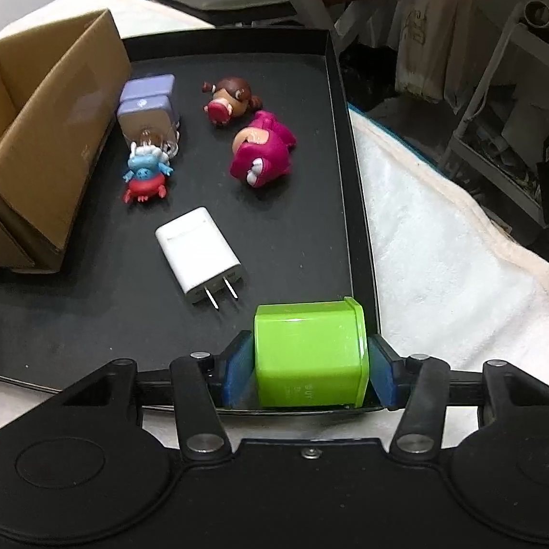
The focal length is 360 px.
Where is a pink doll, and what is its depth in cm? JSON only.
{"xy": [262, 146], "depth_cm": 22.3}
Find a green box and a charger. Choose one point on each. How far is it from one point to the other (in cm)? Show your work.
Green box: at (310, 347), depth ≈ 13.4 cm
Charger: at (203, 263), depth ≈ 19.6 cm
Difference across the image ≈ 6.8 cm
Depth difference = 19.6 - 13.4 = 6.2 cm
Distance = √(difference across the image² + depth difference²) = √(6.8² + 6.2²) = 9.2 cm
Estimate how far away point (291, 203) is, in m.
0.244
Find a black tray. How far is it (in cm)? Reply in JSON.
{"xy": [41, 332], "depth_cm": 17.7}
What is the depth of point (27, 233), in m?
0.152
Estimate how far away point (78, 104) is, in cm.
18.7
